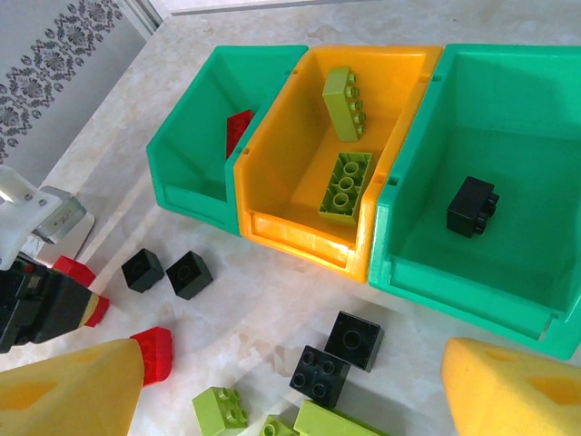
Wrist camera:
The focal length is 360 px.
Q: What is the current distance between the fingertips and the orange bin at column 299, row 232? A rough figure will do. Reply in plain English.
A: 19 cm from the fingertips.
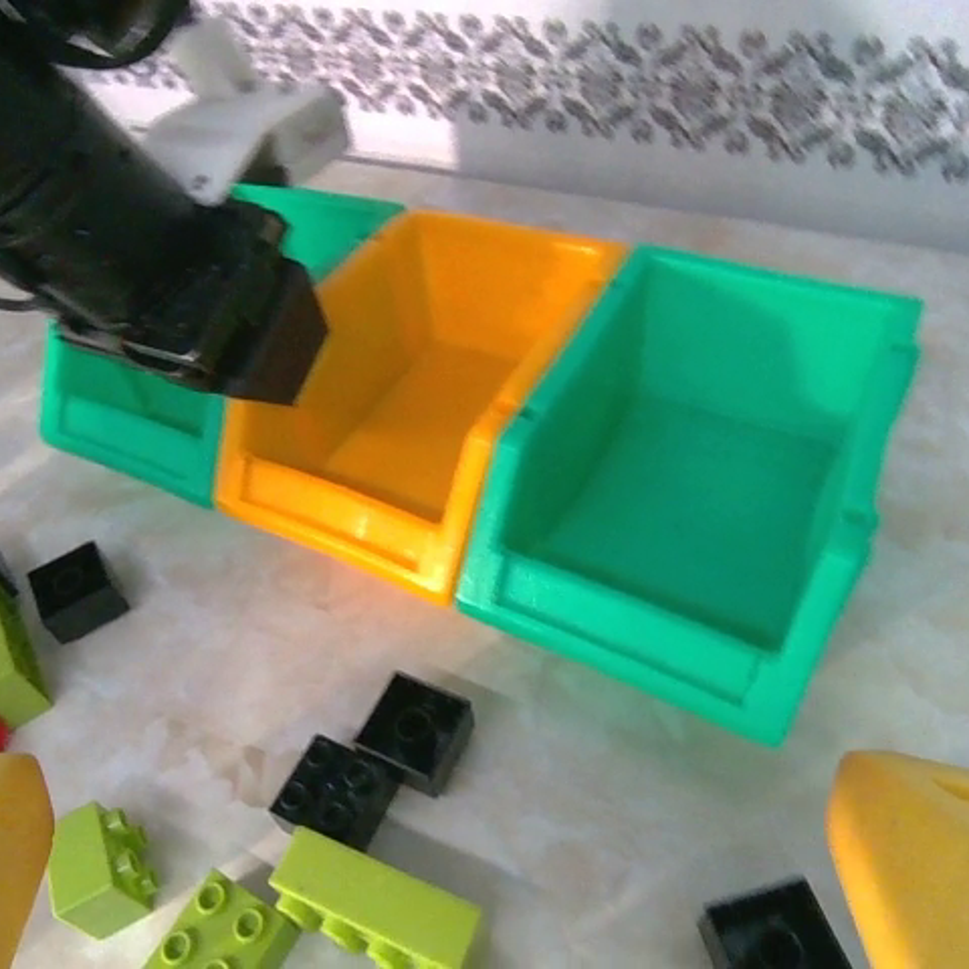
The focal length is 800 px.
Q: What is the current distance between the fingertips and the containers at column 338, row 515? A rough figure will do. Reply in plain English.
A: 23 cm from the fingertips.
